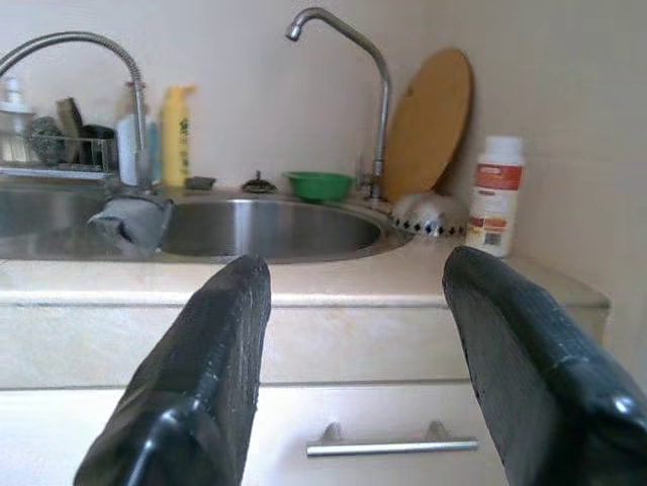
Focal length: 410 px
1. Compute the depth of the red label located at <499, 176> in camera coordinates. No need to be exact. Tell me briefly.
About 18 inches.
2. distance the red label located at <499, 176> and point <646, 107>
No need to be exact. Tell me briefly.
Approximately 5 inches.
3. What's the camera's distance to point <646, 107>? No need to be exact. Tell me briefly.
It's 14 inches away.
